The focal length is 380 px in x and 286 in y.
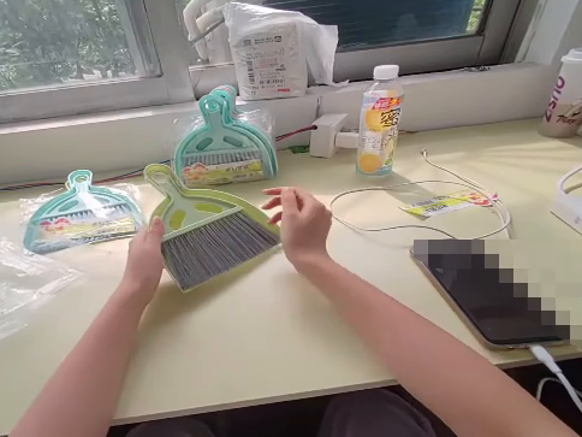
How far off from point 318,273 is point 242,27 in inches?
21.53

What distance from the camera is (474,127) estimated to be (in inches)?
35.91

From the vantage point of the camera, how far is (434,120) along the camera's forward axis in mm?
871

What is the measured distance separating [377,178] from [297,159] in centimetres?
16.6

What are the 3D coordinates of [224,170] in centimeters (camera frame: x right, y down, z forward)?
(-11.5, -10.9, 64.4)

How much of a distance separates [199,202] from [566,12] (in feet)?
2.719

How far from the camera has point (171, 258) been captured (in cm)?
41.5

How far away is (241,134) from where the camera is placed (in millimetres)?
614

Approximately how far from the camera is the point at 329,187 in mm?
643

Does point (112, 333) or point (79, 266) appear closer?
point (112, 333)

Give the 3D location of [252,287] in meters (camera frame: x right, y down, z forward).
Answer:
(-0.044, 0.101, 0.424)

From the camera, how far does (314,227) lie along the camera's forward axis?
41.2 centimetres

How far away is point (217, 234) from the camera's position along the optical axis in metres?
0.457

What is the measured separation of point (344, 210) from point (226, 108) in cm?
27.9

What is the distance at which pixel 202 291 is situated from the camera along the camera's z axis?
0.406m

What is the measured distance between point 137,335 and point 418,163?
1.941ft

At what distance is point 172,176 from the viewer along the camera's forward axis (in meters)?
0.476

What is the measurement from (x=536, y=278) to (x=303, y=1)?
2.602 feet

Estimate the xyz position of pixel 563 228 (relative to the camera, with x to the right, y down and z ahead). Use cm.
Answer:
(33.0, 1.5, 53.6)
